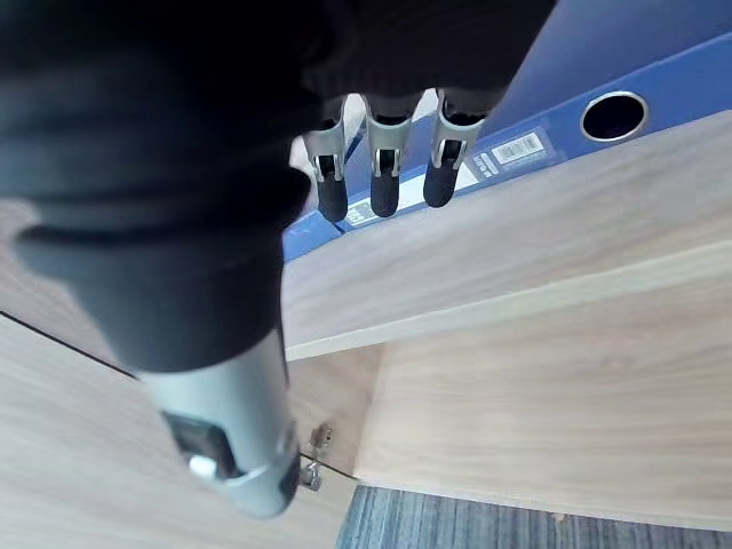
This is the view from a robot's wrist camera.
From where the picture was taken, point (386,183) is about 0.161m away.
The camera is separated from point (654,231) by 0.144m.
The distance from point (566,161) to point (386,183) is 0.123m.
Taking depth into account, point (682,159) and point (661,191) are 0.021m apart.
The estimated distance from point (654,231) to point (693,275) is 0.024m.
